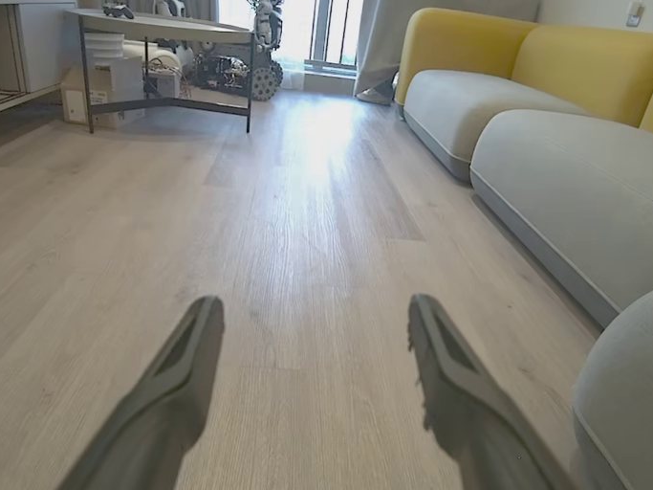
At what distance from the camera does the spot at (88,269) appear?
Approximately 41.5 inches
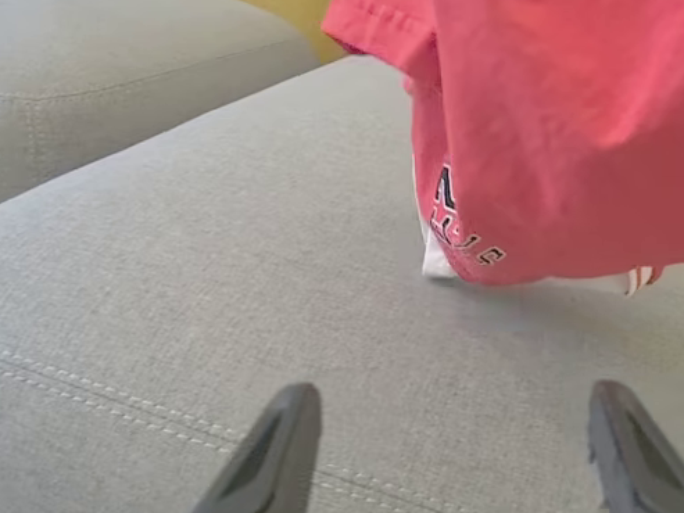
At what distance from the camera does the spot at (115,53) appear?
Approximately 29.2 inches
